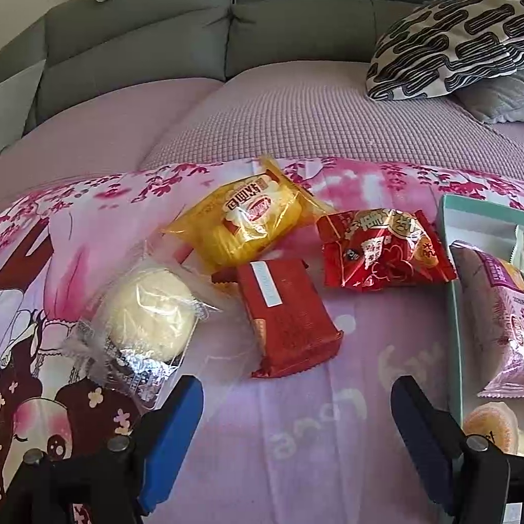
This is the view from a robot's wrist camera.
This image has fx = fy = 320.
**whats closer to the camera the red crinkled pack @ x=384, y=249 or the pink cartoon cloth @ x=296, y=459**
pink cartoon cloth

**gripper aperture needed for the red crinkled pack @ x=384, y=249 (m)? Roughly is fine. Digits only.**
0.05

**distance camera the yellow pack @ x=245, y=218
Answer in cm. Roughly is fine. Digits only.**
20

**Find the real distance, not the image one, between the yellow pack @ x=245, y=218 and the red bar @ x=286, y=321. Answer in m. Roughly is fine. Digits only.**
0.08

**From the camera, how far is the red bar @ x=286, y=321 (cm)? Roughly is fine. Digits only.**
17

